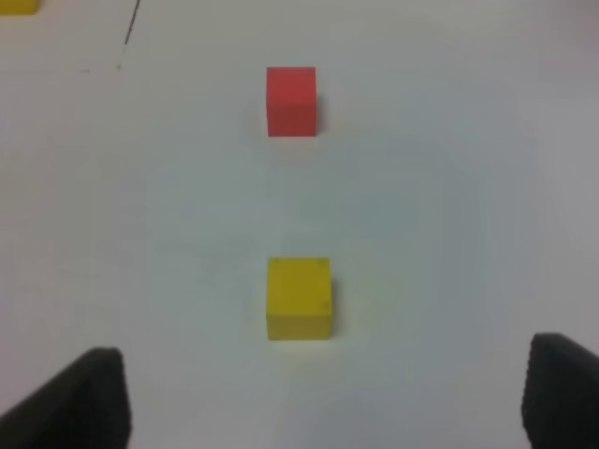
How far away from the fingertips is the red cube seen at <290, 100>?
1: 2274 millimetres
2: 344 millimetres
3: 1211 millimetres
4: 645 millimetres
2: 344 millimetres

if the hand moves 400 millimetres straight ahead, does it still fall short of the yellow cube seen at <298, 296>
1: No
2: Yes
1: No

